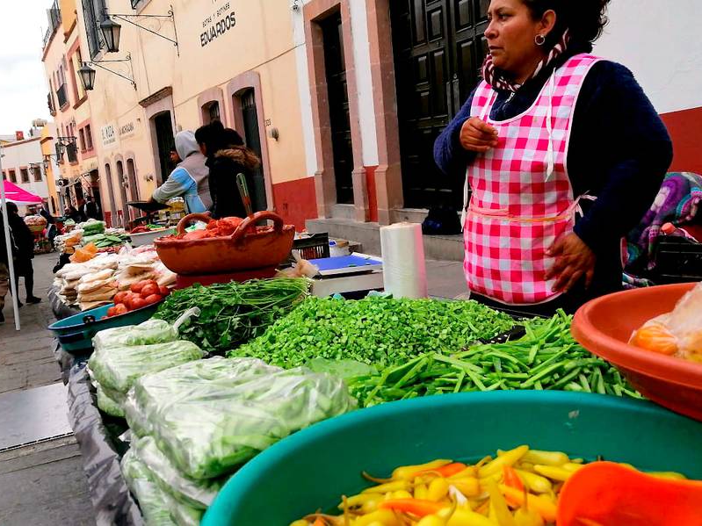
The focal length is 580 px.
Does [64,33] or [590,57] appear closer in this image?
[590,57]

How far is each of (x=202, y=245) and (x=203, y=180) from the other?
3721 millimetres

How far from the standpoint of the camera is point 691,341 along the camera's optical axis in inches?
36.4

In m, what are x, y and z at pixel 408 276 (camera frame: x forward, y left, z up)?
(2.15, -0.22, -0.05)

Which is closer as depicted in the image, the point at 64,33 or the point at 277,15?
the point at 277,15

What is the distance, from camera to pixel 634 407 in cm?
92

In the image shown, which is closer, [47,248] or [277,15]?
[277,15]

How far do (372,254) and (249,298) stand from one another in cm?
637

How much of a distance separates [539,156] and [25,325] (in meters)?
9.00

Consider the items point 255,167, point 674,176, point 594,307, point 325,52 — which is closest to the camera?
point 594,307

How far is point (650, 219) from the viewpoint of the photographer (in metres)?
3.43

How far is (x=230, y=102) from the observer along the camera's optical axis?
12938 mm

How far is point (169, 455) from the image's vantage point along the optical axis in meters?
1.11

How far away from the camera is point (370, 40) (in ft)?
27.4

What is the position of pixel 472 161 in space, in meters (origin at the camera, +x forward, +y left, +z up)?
(2.02, -0.42, 0.36)

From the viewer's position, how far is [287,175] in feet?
37.6

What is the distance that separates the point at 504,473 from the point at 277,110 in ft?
36.3

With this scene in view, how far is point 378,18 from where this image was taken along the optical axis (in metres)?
8.10

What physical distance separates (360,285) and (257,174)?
10529 mm

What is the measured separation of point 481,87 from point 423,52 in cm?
627

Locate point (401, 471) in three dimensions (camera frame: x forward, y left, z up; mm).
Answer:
(950, -84, -343)

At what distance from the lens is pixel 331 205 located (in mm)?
10231

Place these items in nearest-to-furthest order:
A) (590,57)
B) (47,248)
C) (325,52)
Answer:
1. (590,57)
2. (325,52)
3. (47,248)
